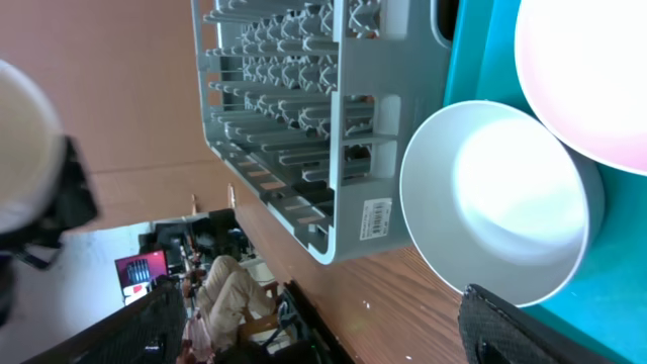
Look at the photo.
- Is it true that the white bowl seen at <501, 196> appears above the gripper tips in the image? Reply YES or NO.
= YES
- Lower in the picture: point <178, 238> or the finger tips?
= the finger tips
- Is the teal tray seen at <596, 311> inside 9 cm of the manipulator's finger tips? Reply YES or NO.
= NO
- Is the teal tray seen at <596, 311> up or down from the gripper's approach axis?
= down
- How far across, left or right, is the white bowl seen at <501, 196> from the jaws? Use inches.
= right: 4.8
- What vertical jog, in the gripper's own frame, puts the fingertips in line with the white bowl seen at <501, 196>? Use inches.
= down: 1.2
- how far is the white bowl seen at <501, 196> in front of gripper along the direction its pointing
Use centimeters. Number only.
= 12.7
